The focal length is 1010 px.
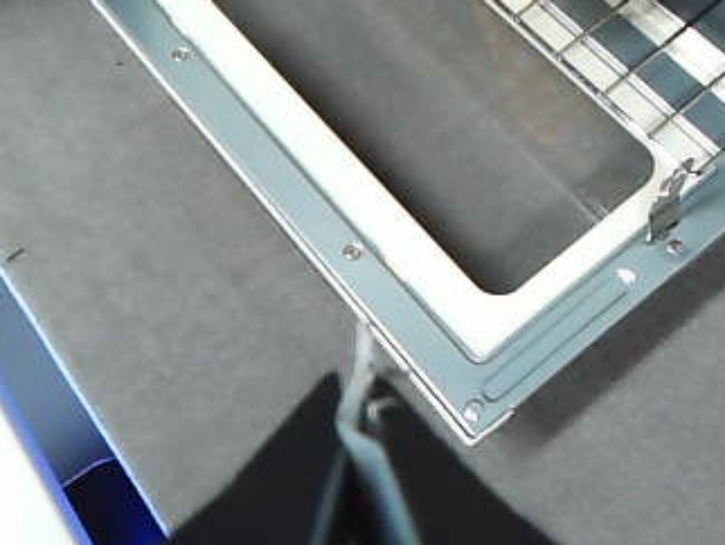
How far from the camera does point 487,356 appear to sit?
371mm

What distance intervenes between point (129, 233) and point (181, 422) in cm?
8.9

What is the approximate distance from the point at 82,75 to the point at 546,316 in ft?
0.816

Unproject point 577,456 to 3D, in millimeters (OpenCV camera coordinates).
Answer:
(82, 70, 395)

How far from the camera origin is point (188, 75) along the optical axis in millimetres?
420

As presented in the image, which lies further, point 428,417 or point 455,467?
point 428,417

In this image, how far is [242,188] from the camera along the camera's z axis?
44.8 cm

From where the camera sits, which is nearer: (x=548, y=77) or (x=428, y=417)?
(x=428, y=417)

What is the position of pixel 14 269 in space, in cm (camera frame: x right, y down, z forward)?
(-15.2, -0.2, 44.4)

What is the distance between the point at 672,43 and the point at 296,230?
16.5 cm

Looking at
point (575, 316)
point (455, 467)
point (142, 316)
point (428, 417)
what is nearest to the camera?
point (455, 467)

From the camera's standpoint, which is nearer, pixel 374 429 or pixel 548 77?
pixel 374 429

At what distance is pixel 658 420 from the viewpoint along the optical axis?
39.6 centimetres

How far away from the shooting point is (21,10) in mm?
490

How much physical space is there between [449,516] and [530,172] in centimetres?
35.6

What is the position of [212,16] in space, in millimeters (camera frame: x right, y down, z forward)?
(-64, -110, 428)

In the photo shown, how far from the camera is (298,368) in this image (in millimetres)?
418

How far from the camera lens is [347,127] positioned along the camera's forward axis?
452 millimetres

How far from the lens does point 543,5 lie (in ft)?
1.380

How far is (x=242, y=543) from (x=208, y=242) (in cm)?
36.0

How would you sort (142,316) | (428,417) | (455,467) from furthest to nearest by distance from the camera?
(142,316), (428,417), (455,467)

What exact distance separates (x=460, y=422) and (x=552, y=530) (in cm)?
6.1

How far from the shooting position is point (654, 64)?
398 mm
